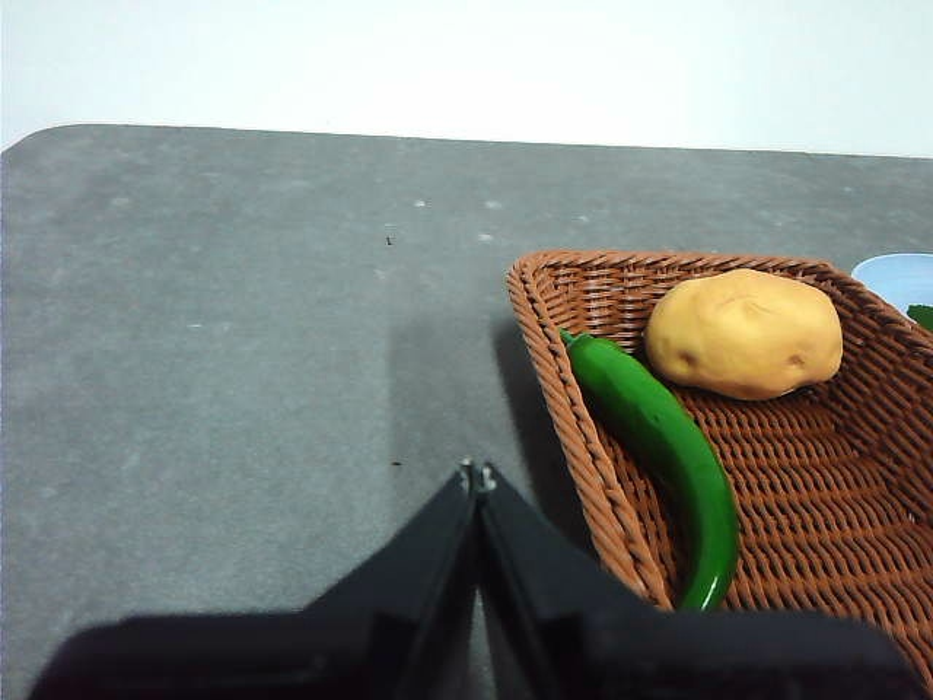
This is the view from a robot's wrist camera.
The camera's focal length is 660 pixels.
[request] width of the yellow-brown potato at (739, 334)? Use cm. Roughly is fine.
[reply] 6 centimeters.
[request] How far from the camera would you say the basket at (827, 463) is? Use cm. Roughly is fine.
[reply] 31 centimeters.
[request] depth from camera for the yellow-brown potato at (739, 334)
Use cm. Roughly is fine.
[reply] 31 centimeters.
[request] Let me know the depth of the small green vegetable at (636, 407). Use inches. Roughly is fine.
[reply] 11 inches.
